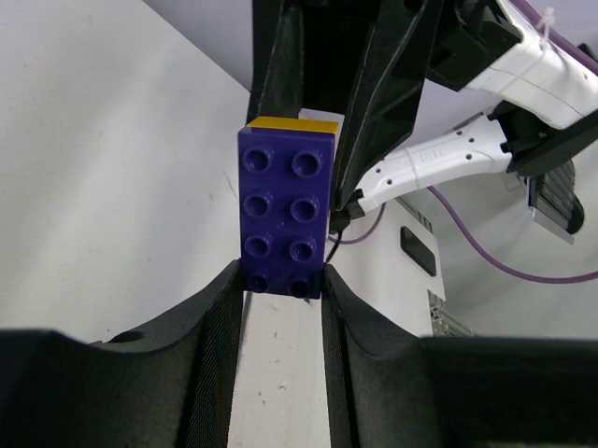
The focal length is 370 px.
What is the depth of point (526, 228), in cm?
111.7
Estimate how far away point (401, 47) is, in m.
0.13
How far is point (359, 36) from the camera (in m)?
0.17
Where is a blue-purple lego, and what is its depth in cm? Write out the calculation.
Location: (285, 165)
Endpoints: (240, 208), (327, 216)
Apparent span = √((327 − 240)² + (216 − 208)²) = 87 px
Real span ≈ 3.0 cm
Depth = focal length × real span / apparent span = 370 × 3.0 / 87 = 12.8 cm
